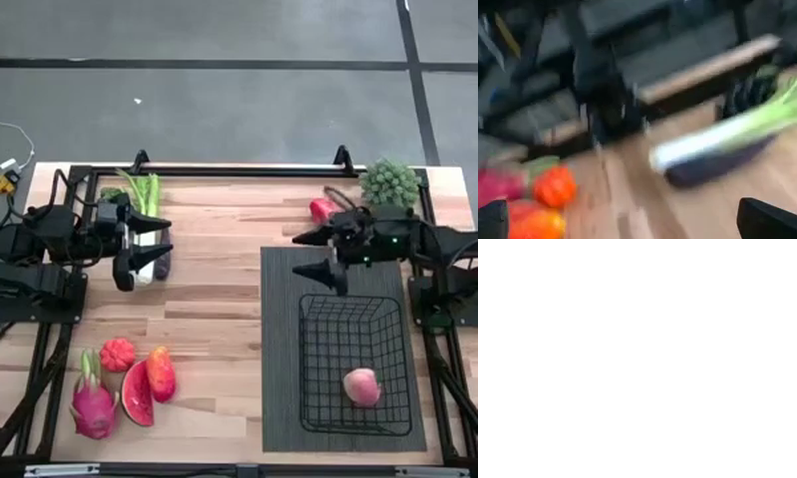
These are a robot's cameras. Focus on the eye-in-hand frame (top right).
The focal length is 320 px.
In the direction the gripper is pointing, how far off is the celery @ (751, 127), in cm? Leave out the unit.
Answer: 37.2
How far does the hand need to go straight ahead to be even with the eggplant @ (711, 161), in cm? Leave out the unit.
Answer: 33.7
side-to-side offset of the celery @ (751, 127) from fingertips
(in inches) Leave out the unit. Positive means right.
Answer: +8.6
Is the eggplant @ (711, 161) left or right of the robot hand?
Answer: right
